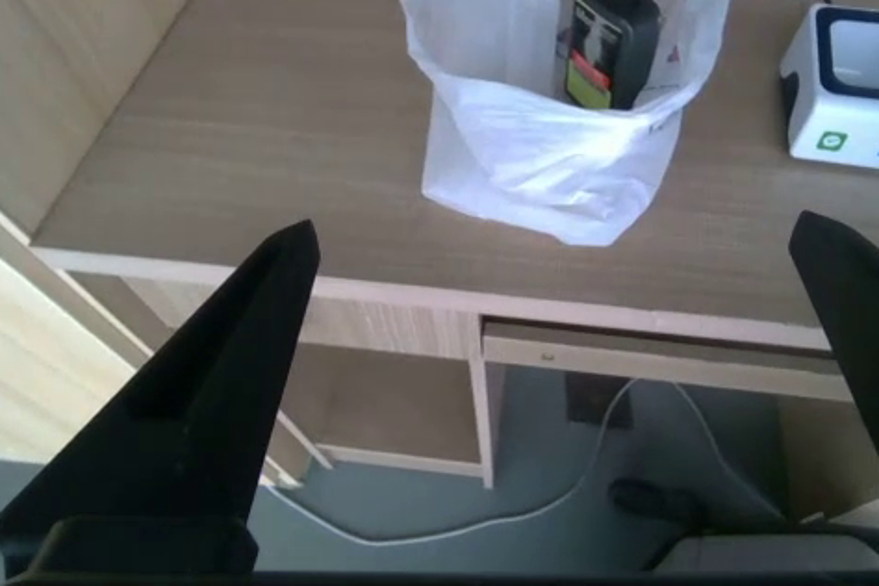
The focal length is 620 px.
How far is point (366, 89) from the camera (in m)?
0.501
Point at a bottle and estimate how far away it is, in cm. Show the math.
Position in the image: (616, 12)
Edge pixels: (573, 17), (658, 28)
Apparent span = √((658 - 573)² + (28 - 17)²) = 86 px
Actual span ≈ 5.9 cm
Depth = focal length · actual span / apparent span = 620 · 5.9 / 86 = 42.5 cm
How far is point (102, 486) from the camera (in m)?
0.073
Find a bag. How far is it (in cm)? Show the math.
Position in the image: (542, 165)
Edge pixels: (433, 81), (703, 81)
Apparent span = 703 - 433 = 270 px
Actual span ≈ 16.4 cm
Depth = focal length · actual span / apparent span = 620 · 16.4 / 270 = 37.7 cm
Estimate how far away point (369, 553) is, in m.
0.935
